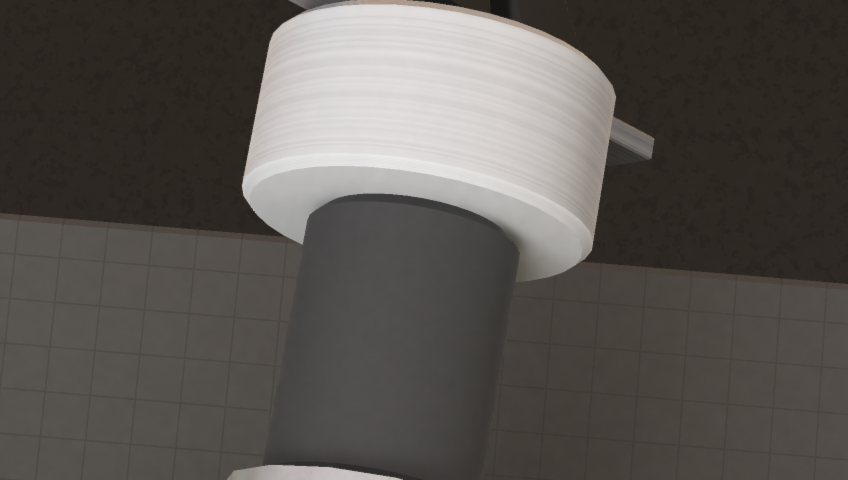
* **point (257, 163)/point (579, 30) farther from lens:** Point (579, 30).
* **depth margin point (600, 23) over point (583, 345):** 84 cm.
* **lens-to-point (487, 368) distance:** 71 cm.
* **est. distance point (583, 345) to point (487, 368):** 15 cm.
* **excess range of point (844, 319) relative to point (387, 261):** 15 cm.
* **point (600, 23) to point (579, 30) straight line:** 1 cm.
